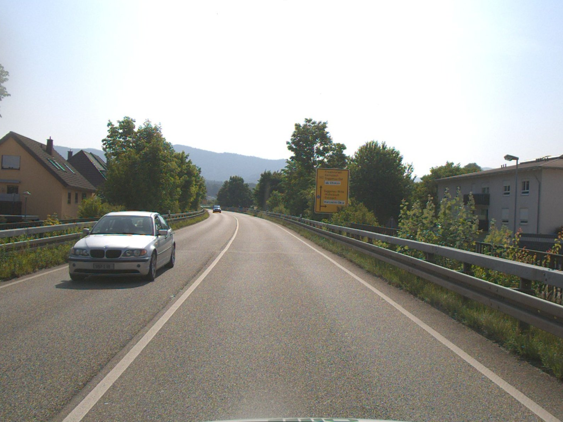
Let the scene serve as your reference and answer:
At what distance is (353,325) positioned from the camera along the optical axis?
25.1 ft

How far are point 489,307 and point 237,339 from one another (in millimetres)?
3580

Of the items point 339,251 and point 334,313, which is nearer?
point 334,313

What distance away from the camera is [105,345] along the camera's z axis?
21.3ft

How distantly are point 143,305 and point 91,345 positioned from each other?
2644mm

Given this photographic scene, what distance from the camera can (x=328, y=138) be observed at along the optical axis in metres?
57.3

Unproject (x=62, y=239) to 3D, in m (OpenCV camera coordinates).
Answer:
(-6.23, 0.76, 16.15)

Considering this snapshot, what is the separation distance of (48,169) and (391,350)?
50.0 m

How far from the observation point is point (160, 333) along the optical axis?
22.9ft

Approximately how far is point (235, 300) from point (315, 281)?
10.2 feet

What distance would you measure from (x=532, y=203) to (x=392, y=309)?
49817 mm

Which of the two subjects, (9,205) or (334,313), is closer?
(334,313)

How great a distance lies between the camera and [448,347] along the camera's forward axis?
6.48m

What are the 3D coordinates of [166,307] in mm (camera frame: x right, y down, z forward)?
(-1794, 1437, 8891)

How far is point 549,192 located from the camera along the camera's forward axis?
52.2 meters

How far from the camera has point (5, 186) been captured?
50800 millimetres

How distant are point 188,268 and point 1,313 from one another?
664 cm

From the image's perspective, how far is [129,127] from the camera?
4046 centimetres

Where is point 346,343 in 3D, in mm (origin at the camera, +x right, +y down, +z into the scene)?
(749, 1462, 6579)

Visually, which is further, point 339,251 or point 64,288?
point 339,251

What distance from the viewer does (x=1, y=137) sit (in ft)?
163

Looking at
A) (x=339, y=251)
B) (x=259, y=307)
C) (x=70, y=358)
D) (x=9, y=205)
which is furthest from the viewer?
(x=9, y=205)

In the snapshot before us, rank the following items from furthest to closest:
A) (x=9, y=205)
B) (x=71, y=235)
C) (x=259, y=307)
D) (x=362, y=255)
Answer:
1. (x=9, y=205)
2. (x=71, y=235)
3. (x=362, y=255)
4. (x=259, y=307)
